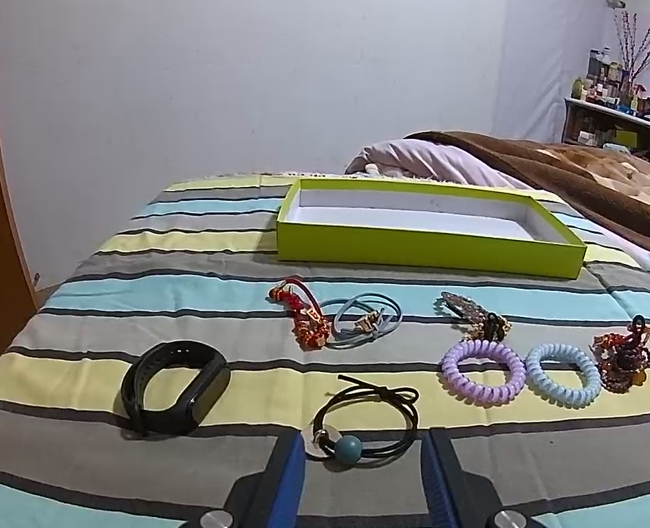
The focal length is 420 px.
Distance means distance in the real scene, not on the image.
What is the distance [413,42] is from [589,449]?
1701mm

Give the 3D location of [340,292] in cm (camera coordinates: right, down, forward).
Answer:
(1.1, 2.1, 31.4)

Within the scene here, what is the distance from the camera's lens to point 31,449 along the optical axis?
170 millimetres

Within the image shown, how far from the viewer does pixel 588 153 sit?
41.59 inches

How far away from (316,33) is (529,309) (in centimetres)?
136.0

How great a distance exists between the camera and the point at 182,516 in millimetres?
146

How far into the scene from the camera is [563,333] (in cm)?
27.1

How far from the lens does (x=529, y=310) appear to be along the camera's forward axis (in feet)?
0.977

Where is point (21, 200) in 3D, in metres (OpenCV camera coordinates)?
(-0.952, -0.240, 1.075)

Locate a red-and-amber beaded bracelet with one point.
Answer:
(625,361)

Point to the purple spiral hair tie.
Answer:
(482, 371)

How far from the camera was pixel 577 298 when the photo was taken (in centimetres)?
31.7

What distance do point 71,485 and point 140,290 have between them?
0.180 metres

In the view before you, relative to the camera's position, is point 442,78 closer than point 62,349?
No

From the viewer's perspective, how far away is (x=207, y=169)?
1.364 m

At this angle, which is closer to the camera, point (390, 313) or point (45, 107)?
point (390, 313)

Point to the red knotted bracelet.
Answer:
(302, 316)

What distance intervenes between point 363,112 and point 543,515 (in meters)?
1.585

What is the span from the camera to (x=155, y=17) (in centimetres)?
106.3

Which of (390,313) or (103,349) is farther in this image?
(390,313)

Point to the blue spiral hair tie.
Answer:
(563, 375)

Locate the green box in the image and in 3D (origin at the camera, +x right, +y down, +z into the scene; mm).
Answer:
(422,254), at (81, -9, 346)

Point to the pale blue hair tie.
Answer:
[367, 320]
